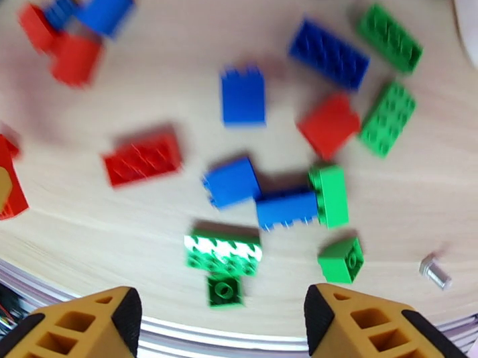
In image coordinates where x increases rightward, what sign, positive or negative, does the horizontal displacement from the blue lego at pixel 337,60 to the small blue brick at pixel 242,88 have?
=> negative
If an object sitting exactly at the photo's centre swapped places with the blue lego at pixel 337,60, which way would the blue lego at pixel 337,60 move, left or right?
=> left
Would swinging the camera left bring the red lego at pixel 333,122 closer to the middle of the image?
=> no
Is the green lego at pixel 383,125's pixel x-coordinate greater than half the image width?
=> yes
